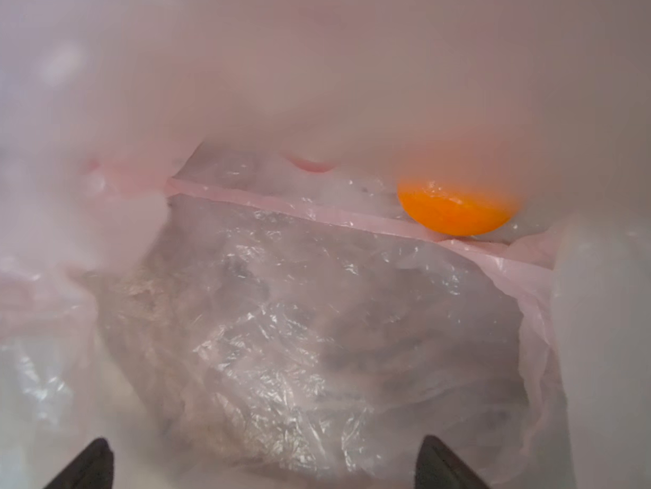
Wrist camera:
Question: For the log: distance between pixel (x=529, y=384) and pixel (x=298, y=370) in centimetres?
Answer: Roughly 12.1 centimetres.

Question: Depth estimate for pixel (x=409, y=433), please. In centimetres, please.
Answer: I'd estimate 20.0 centimetres.

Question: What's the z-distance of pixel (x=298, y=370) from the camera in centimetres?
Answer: I'd say 20.5 centimetres.

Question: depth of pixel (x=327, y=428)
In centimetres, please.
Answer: About 20.0 centimetres from the camera.

